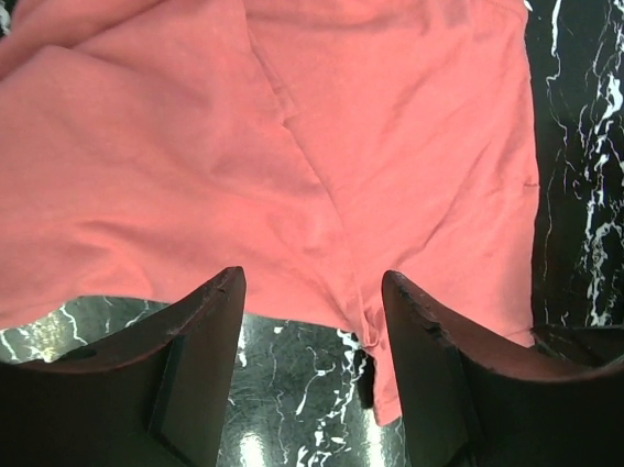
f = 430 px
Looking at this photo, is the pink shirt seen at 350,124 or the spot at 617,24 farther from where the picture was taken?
The more distant is the spot at 617,24.
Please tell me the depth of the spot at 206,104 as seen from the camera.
Around 23.9 cm.
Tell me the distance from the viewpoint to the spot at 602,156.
42.5 cm, roughly.
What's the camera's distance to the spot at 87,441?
About 5.8 cm.
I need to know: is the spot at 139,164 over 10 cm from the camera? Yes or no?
yes
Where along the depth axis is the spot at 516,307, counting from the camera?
Roughly 41.7 cm from the viewpoint.
